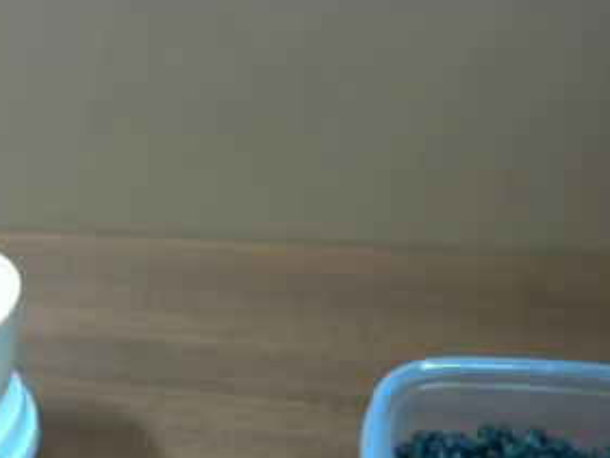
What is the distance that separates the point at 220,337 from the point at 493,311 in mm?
201

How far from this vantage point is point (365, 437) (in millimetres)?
289

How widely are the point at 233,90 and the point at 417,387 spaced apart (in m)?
0.346

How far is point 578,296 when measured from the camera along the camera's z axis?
1.803 ft

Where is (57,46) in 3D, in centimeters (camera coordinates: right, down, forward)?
(-21.1, -15.5, 59.1)

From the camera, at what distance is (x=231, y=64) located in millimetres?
584

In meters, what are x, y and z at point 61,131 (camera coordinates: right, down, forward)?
(-0.219, -0.088, 0.621)

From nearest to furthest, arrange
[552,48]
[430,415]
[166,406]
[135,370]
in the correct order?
[430,415] < [166,406] < [135,370] < [552,48]

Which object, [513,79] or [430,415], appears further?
[513,79]

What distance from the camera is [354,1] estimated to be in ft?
1.829

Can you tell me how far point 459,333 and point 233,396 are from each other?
0.170m

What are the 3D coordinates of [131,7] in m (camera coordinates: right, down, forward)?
(-0.143, -0.181, 0.574)

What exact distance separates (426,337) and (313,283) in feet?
0.368

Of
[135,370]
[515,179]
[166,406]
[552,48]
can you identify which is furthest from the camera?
[515,179]

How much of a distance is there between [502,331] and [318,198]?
201mm

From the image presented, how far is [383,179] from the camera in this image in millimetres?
612

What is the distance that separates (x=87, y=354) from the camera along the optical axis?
1.528 ft

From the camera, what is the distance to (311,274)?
58.1cm

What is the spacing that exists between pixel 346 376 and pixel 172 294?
168 mm

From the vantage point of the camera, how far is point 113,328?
0.500 metres

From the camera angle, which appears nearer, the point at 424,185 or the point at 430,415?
the point at 430,415

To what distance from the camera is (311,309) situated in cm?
52.8
